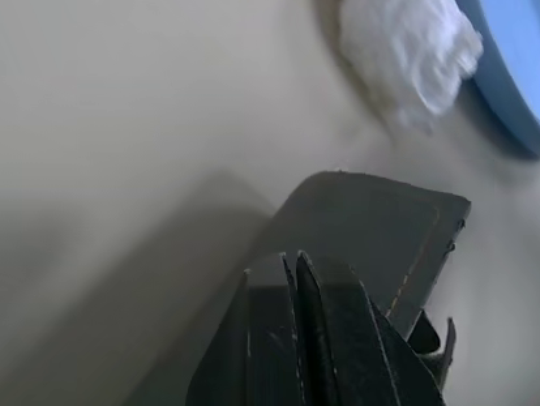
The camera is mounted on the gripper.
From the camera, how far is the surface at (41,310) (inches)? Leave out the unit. 4.4
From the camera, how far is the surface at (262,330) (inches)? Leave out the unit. 2.7
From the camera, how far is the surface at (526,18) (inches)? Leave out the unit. 14.6
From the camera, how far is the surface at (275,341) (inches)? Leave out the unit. 2.7
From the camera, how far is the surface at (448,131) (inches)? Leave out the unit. 10.2
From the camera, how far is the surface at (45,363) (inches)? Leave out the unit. 4.2
